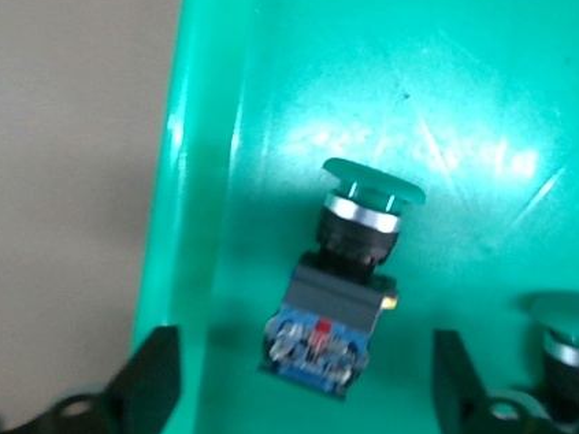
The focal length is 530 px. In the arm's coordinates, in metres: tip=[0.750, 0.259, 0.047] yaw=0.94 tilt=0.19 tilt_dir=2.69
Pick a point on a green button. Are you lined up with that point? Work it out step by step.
Green button: pixel (351, 266)
Going straight down, the gripper lands at: (315, 337)
Gap right in the image ≈ 0.012 m
Gap up in the image ≈ 0.022 m
Image right, in the arm's axes = (cos(yaw), sin(yaw)) = (cos(0.94), sin(0.94)) = (0.590, 0.808)
Image up, in the arm's axes = (-sin(yaw), cos(yaw)) = (-0.808, 0.590)
Move = gap right · image right + gap up · image up = 0.012 · (0.590, 0.808) + 0.022 · (-0.808, 0.590) = (-0.011, 0.023) m
Target = tip + move = (0.750, 0.259) + (-0.011, 0.023) = (0.739, 0.282) m
Length of the move = √((-0.011)² + 0.023²) = 0.025 m
Lined up (within 0.02 m)? 0.025 ≥ 0.02, so no
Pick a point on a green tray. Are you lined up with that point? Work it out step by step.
Green tray: pixel (520, 4)
Going straight down, the gripper lands at: (315, 337)
Gap right in the image ≈ 0.083 m
Gap up in the image ≈ 0.124 m
Image right, in the arm's axes = (cos(yaw), sin(yaw)) = (cos(0.94), sin(0.94)) = (0.590, 0.808)
Image up, in the arm's axes = (-sin(yaw), cos(yaw)) = (-0.808, 0.590)
Move = gap right · image right + gap up · image up = 0.083 · (0.590, 0.808) + 0.124 · (-0.808, 0.590) = (-0.051, 0.140) m
Target = tip + move = (0.750, 0.259) + (-0.051, 0.140) = (0.699, 0.399) m
Length of the move = √((-0.051)² + 0.140²) = 0.149 m
Lined up (within 0.02 m)? 0.149 ≥ 0.02, so no
